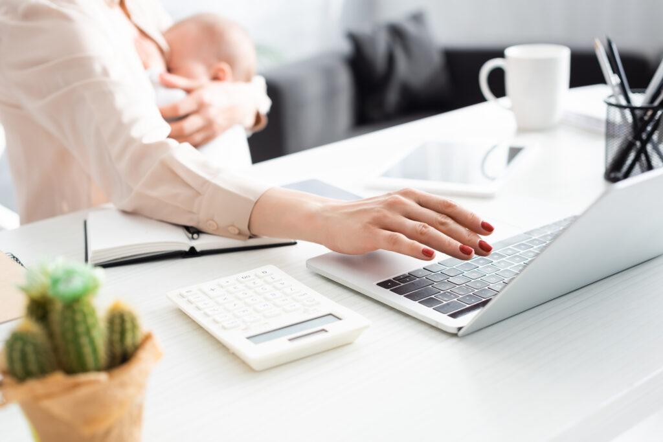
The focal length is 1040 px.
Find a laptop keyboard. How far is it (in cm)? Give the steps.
Location: (474, 274)
Edges: (396, 294), (575, 217)
Apparent span = sqrt((575 - 396)^2 + (294 - 217)^2) = 195 px
Real span: about 17.3 cm
Depth = focal length * real span / apparent span = 1040 * 17.3 / 195 = 92.3 cm
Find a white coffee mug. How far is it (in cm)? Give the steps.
Location: (532, 83)
Edges: (521, 44), (545, 128)
Apparent span = sqrt((545 - 521)^2 + (128 - 44)^2) = 87 px
Real span: about 11.5 cm
Depth = focal length * real span / apparent span = 1040 * 11.5 / 87 = 137.5 cm
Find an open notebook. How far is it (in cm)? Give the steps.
Location: (155, 241)
Edges: (87, 237), (294, 243)
Apparent span = sqrt((294 - 87)^2 + (243 - 237)^2) = 207 px
Real span: about 20.2 cm
Depth = focal length * real span / apparent span = 1040 * 20.2 / 207 = 101.5 cm
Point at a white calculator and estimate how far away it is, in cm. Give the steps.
Location: (269, 318)
Edges: (168, 296), (366, 327)
Apparent span = sqrt((366 - 168)^2 + (327 - 296)^2) = 200 px
Real span: about 16.5 cm
Depth = focal length * real span / apparent span = 1040 * 16.5 / 200 = 85.8 cm
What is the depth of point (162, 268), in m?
0.99
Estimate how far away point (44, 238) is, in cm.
107.6
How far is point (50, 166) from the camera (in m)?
1.25
